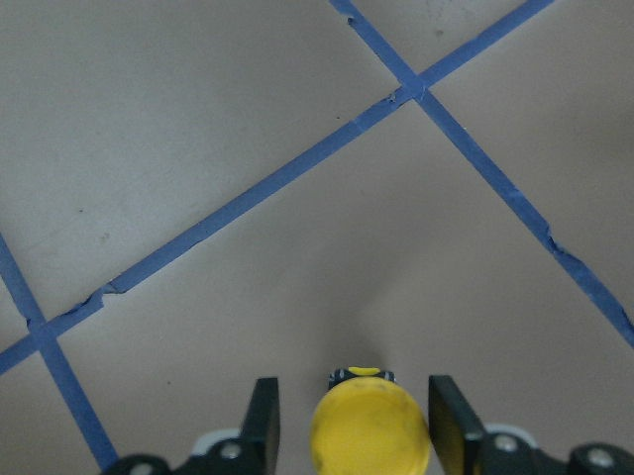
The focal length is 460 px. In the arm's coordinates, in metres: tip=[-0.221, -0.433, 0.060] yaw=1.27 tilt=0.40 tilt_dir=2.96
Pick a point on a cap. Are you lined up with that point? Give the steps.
Cap: at (369, 431)
Spot straight below the gripper: (353, 406)
Offset right in the picture ≈ 0.004 m
Offset up in the picture ≈ -0.006 m
Picture right, in the arm's axes = (cos(yaw), sin(yaw)) = (cos(1.27), sin(1.27)) = (0.296, 0.955)
Picture up, in the arm's axes = (-sin(yaw), cos(yaw)) = (-0.955, 0.296)
Move = offset right · picture right + offset up · picture up = 0.004 · (0.296, 0.955) + (-0.006) · (-0.955, 0.296) = (0.007, 0.002) m
Target = tip + move = (-0.221, -0.433) + (0.007, 0.002) = (-0.214, -0.431) m
Length of the move = √(0.007² + 0.002²) = 0.007 m
Lined up (within 0.02 m)? 0.007 < 0.02, so yes
